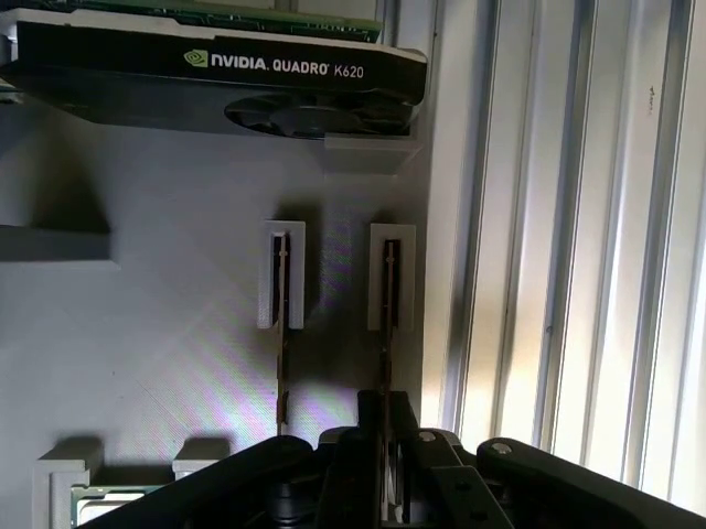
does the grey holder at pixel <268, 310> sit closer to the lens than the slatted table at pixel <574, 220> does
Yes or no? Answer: yes
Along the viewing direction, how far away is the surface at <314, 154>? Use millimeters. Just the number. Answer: 160
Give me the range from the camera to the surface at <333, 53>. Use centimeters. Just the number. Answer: 8.9
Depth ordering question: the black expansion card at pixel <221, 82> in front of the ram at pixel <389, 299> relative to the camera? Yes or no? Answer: yes
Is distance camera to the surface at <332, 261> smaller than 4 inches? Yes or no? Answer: no
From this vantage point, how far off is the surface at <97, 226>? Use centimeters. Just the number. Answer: 15.6
